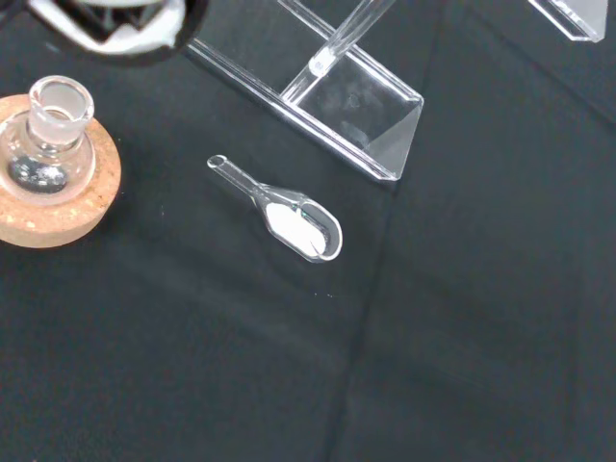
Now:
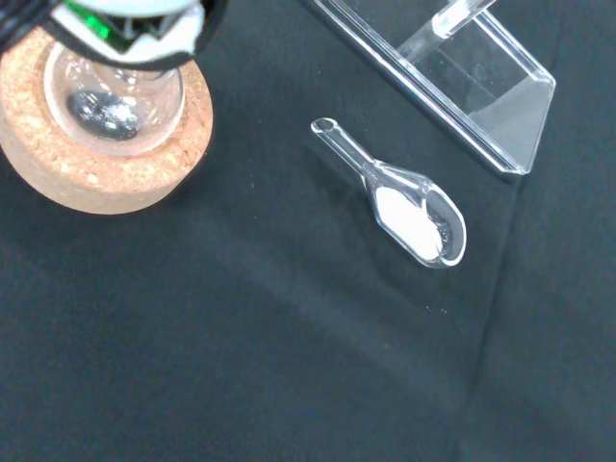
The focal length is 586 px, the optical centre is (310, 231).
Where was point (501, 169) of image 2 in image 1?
[378, 178]
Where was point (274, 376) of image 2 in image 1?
[189, 357]
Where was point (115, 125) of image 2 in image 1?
[46, 182]
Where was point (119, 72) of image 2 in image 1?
[43, 147]
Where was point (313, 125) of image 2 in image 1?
[209, 162]
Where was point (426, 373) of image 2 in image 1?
[316, 345]
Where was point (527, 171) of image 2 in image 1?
[398, 177]
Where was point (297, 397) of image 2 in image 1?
[209, 371]
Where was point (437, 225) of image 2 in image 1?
[319, 230]
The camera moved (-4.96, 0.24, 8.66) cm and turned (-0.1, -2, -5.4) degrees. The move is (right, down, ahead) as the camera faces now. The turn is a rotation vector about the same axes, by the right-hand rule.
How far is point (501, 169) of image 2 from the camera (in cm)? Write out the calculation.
In image 1: (378, 178)
Lens distortion: small
With the camera's turn undone = (378, 178) rotated by (0.1, 2, 5.4) degrees = (404, 184)
Parallax in x = 404 − 501 = -97 px
Pixels from centre = 404 − 310 = 94 px
Depth = (focal length × move right − pixels from centre × move ahead) ÷ parallax = (586 × (-4.96) − 94 × 8.66) ÷ (-97) = (-2906.56 − 814.04) ÷ (-97) = -3720.6 ÷ (-97) = 38.4 cm
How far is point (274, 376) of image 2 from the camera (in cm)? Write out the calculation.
In image 1: (189, 357)
Lens distortion: small
With the camera's turn undone = (189, 357) rotated by (0.1, 2, 5.4) degrees = (199, 344)
Parallax in x = 199 − 274 = -75 px
Pixels from centre = 199 − 310 = -111 px
Depth = (focal length × move right − pixels from centre × move ahead) ÷ parallax = (586 × (-4.96) − (-111) × 8.66) ÷ (-75) = (-2906.56 − (-961.26)) ÷ (-75) = -1945.3 ÷ (-75) = 25.9 cm
